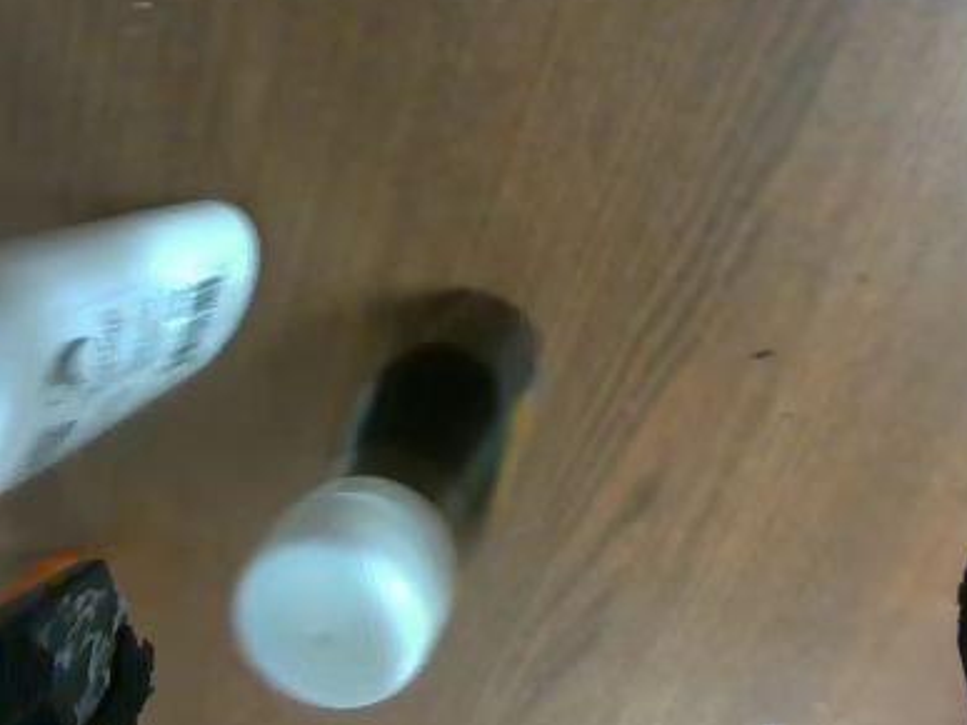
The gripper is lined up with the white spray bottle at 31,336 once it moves 8.4cm to the left and 0.8cm up.
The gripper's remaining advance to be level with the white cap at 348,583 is 1.6cm.
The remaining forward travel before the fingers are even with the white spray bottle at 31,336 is 5.4cm.
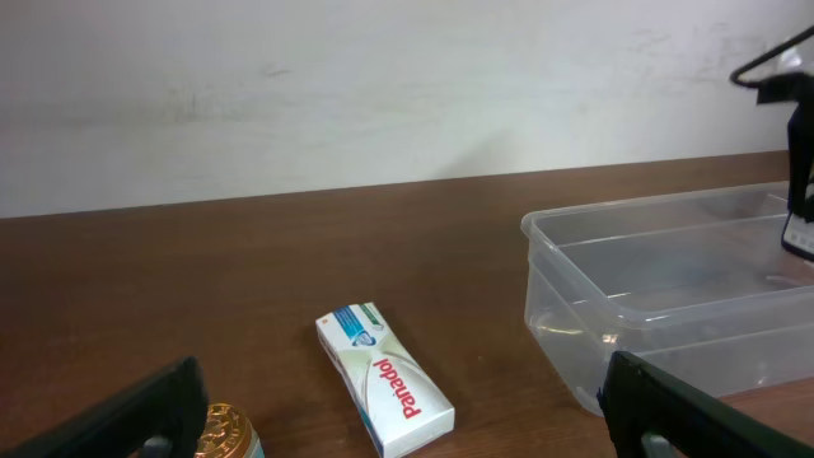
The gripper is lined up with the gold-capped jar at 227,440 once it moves 9.2cm to the left and 11.7cm down.
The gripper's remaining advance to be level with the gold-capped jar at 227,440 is 7.0cm.
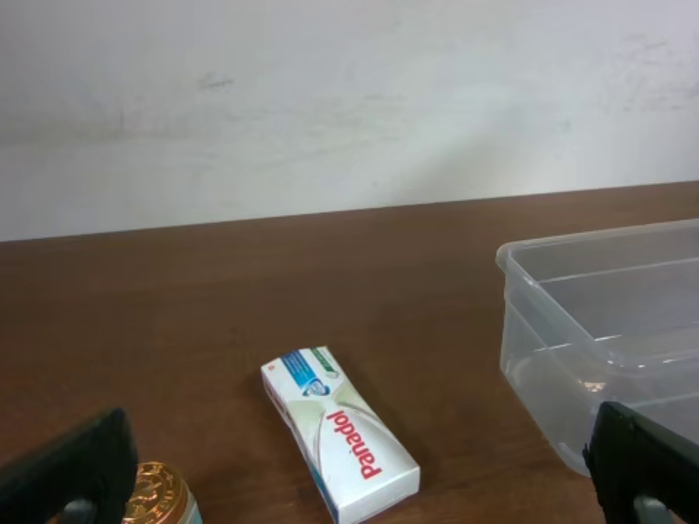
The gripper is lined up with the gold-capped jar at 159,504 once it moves 9.2cm to the left and 11.7cm down.
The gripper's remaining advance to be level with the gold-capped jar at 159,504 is 7.0cm.
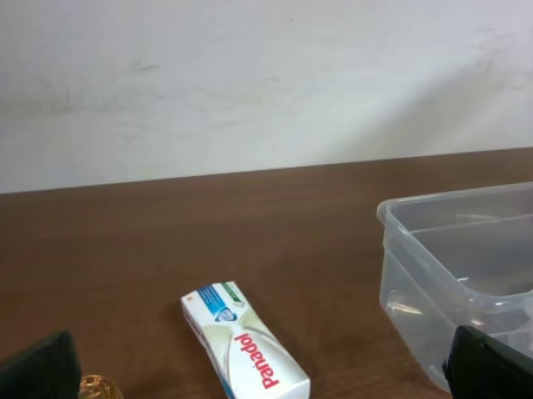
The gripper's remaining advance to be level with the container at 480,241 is 24.2cm.
